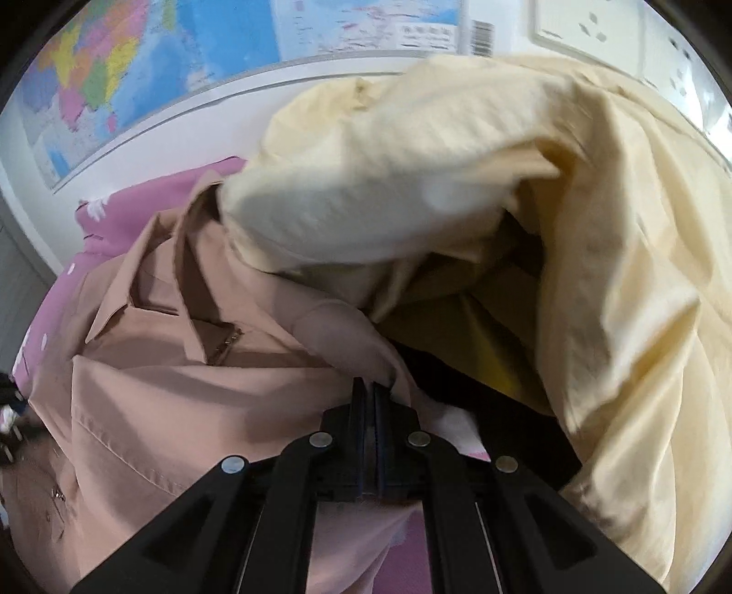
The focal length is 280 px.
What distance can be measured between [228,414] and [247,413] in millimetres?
11

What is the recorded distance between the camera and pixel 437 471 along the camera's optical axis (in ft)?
0.204

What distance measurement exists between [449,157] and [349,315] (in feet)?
0.221

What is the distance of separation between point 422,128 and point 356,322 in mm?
72

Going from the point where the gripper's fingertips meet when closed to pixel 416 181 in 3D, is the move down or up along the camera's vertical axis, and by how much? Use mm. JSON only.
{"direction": "up", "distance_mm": 73}

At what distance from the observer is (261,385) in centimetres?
12.1

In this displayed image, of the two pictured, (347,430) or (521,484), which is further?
(347,430)

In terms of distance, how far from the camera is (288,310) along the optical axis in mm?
115

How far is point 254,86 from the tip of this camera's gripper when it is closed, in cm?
27.8

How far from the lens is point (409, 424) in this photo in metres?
0.085

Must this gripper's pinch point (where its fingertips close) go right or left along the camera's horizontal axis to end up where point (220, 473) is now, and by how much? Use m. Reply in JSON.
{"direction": "left", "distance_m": 0.041}

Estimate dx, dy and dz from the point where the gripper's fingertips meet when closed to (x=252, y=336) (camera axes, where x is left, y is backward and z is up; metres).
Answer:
(0.067, -0.022, 0.024)

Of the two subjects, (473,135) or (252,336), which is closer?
(473,135)

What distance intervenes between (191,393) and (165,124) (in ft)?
0.932

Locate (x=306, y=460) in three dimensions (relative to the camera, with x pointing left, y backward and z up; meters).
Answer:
(0.016, -0.066, -0.038)

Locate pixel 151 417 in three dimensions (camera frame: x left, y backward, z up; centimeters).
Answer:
(11.7, -11.1, -5.5)

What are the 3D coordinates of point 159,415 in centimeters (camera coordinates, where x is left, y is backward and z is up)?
(11.0, -11.2, -5.3)

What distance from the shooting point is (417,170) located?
0.067m

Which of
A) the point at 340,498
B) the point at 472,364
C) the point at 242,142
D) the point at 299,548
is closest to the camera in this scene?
the point at 299,548

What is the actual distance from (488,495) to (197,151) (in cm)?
36.0

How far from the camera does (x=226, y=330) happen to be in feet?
0.495

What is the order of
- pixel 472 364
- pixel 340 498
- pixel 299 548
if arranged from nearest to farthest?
pixel 299 548 → pixel 340 498 → pixel 472 364

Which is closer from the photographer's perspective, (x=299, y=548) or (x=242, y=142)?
(x=299, y=548)

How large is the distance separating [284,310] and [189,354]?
76mm

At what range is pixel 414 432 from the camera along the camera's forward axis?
0.265ft

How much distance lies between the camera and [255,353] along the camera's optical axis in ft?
0.490

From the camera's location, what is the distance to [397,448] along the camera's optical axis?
76 mm
